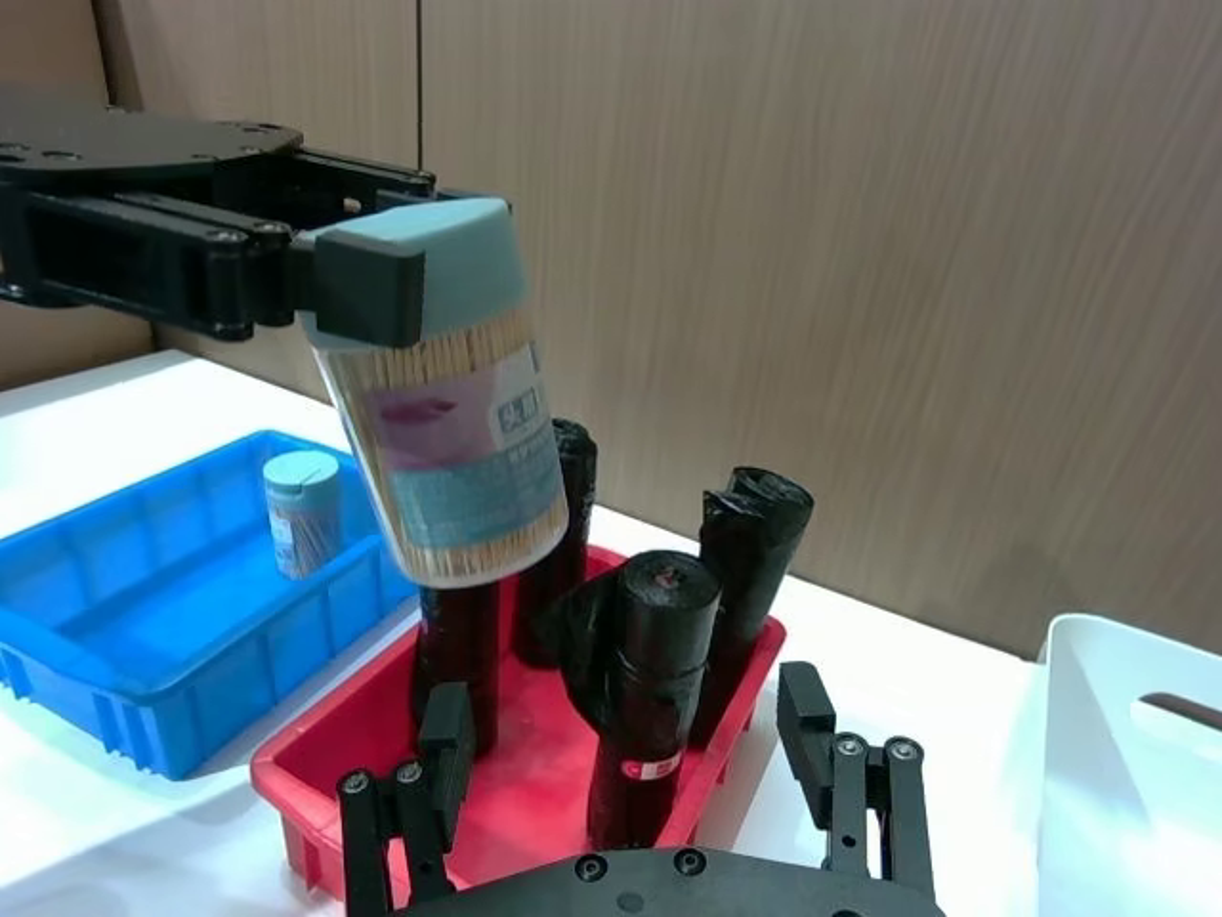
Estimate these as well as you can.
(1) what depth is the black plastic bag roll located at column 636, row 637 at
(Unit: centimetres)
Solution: 30.3 cm.
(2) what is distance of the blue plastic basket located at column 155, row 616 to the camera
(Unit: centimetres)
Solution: 48.9 cm.
